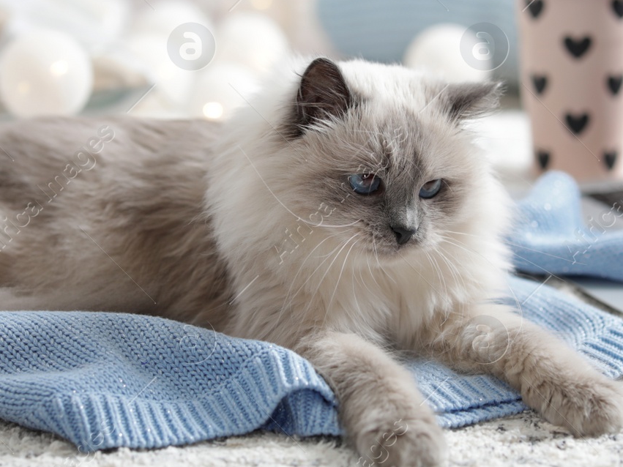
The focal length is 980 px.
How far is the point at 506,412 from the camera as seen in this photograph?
1.19 metres

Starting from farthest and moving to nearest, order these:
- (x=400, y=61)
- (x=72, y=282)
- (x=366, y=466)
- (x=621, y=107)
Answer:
1. (x=400, y=61)
2. (x=621, y=107)
3. (x=72, y=282)
4. (x=366, y=466)

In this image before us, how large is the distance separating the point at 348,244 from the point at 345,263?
0.06 m

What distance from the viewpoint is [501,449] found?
1.12m

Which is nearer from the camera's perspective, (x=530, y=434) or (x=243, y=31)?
(x=530, y=434)

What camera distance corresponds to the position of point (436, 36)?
2.21 m

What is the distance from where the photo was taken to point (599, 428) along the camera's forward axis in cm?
114

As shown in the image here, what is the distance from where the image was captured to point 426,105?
4.16 feet

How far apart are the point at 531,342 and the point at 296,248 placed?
0.32 metres

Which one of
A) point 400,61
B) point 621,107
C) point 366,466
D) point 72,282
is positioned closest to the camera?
point 366,466

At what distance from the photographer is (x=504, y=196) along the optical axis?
1.39 meters

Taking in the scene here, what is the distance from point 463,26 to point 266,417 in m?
1.67

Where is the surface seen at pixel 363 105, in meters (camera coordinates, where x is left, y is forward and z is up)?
(-0.07, 1.22, 0.16)

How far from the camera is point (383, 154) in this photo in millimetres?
1195

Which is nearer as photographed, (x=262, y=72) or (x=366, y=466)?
(x=366, y=466)

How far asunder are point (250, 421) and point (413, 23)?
1.72 meters

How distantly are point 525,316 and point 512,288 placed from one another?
6 cm

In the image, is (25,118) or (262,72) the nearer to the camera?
(25,118)

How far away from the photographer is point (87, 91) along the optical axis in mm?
2040

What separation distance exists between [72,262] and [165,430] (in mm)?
341

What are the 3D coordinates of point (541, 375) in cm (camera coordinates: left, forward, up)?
(-28, 119, -17)

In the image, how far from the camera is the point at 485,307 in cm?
133

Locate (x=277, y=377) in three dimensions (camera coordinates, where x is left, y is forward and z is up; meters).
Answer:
(0.04, 1.13, -0.16)
